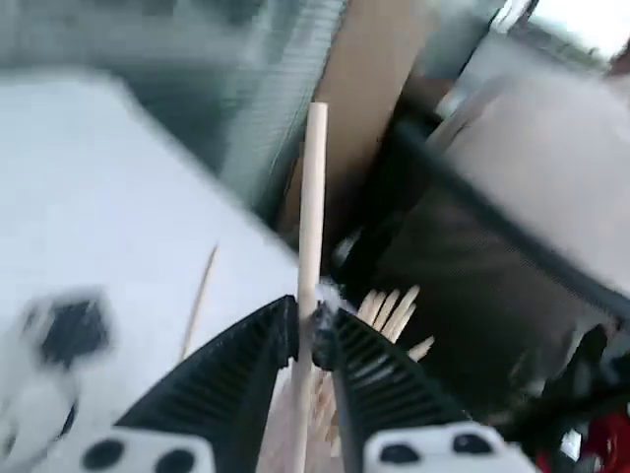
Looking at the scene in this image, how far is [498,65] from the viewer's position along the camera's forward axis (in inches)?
86.90

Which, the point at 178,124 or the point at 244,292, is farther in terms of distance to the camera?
the point at 178,124

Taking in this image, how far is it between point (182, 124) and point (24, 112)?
479 millimetres

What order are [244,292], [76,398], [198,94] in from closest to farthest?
[76,398] < [244,292] < [198,94]

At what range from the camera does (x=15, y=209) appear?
46.5 cm

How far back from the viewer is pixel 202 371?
0.333 feet

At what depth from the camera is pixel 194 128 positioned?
1078mm

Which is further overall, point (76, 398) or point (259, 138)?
point (259, 138)

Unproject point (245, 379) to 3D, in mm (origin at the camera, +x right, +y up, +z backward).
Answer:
(-18, -32, -100)

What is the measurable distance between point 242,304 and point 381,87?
1065mm

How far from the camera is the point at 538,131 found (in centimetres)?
67.2

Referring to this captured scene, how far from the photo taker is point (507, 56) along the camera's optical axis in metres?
2.185

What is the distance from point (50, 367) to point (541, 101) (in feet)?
2.344

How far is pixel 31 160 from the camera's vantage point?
0.525 m

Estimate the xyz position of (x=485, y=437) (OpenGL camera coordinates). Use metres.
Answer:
(0.028, -0.035, -0.078)

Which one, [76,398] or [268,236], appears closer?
[76,398]

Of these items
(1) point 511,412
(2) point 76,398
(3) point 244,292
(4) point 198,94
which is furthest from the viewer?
(4) point 198,94

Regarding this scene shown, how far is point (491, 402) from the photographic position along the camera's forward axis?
29.29 inches

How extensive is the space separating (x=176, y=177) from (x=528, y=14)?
84.87 inches

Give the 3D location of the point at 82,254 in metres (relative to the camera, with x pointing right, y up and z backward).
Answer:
(-0.249, -0.018, -0.459)

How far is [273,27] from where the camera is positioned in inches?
41.84

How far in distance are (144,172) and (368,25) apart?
31.78 inches

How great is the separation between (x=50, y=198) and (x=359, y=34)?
35.57 inches
